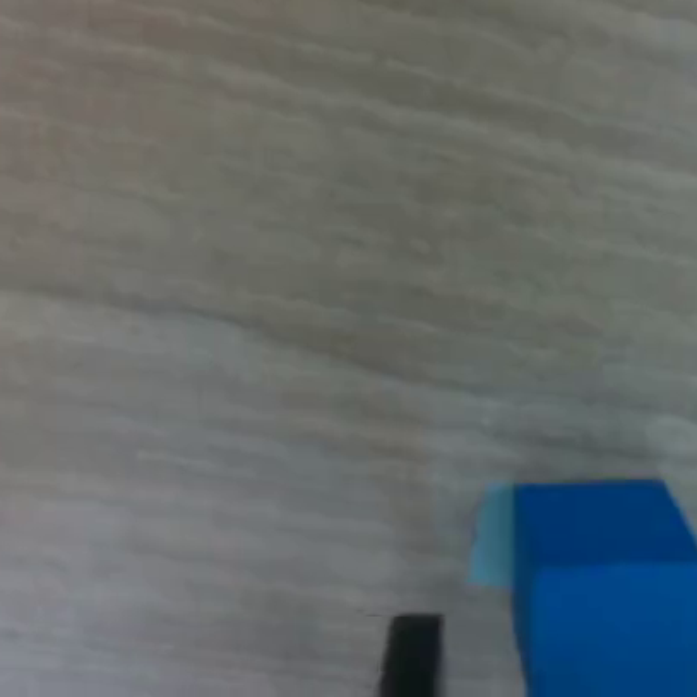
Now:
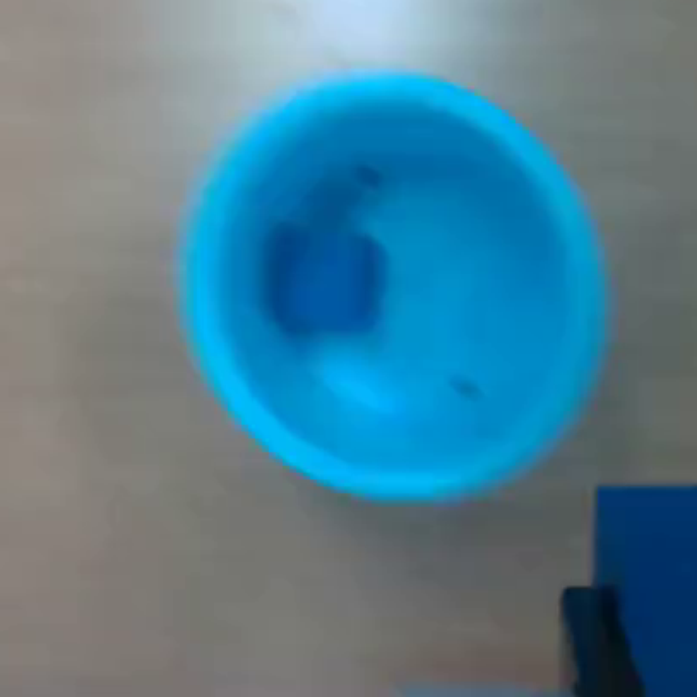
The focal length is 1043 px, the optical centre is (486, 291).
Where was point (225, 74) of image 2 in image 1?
out of view
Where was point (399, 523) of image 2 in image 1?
out of view
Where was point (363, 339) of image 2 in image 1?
out of view
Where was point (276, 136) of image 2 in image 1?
out of view
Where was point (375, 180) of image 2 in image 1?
out of view
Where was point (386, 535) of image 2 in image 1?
out of view
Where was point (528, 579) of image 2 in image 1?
out of view
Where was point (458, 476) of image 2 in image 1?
out of view
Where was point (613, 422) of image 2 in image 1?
out of view
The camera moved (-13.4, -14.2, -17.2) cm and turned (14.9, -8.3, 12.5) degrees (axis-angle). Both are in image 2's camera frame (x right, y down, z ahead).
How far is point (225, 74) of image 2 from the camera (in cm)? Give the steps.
Same point in image 1: out of view, so can't triangulate
Depth ≈ 32.3 cm
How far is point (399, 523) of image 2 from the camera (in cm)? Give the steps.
Same point in image 1: out of view, so can't triangulate
Depth ≈ 32.6 cm
